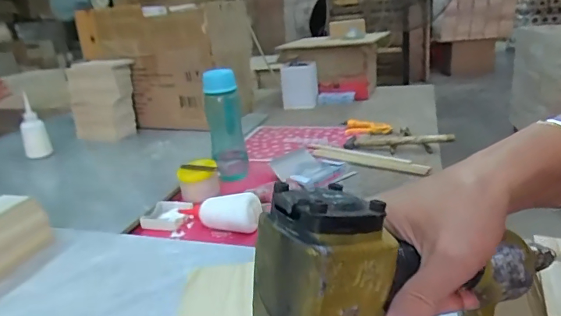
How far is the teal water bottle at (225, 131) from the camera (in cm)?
91.2
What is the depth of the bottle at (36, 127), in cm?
111.1
